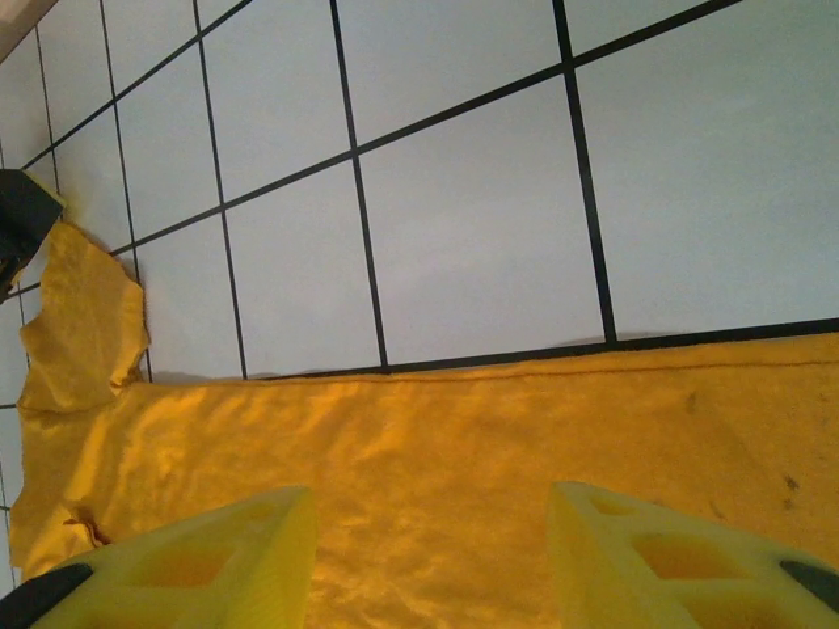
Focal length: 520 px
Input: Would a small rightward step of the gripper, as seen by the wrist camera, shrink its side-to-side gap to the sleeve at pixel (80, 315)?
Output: no
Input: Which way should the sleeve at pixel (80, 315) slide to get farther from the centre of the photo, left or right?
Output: left
